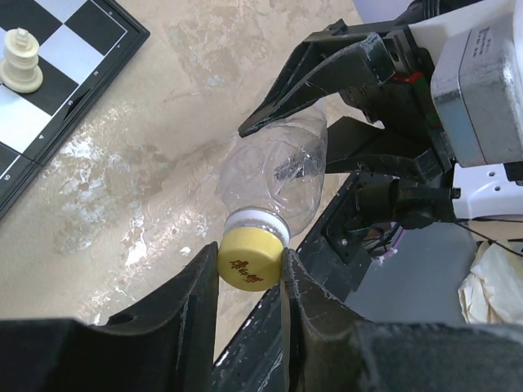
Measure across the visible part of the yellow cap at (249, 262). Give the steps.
Physical size ≈ 2.9 cm
Edges: (247, 290), (252, 227)
Apparent size = √((252 − 247)² + (290 − 227)²) = 63 px
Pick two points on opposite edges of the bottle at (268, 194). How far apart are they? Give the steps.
Physical size ≈ 5.7 cm
Edges: (217, 186), (318, 203)
Apparent size = √((318 − 217)² + (203 − 186)²) = 102 px
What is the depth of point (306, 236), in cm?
42.9
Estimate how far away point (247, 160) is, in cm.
16.5
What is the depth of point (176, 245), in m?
0.32
